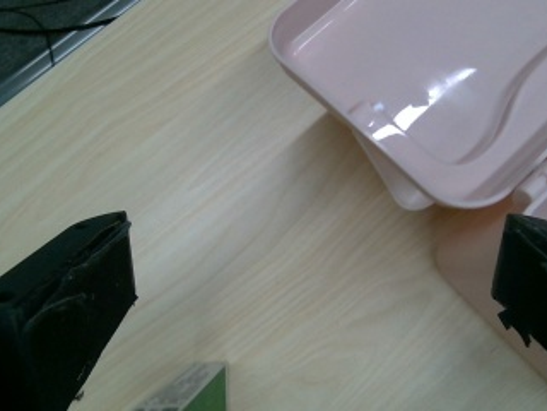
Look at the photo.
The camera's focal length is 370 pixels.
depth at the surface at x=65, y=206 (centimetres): 32.1
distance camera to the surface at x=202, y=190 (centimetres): 31.0
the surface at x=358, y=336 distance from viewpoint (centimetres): 27.8
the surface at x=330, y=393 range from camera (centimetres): 27.3
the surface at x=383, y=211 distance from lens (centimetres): 29.2
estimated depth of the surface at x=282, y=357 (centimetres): 28.1
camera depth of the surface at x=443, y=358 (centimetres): 26.9
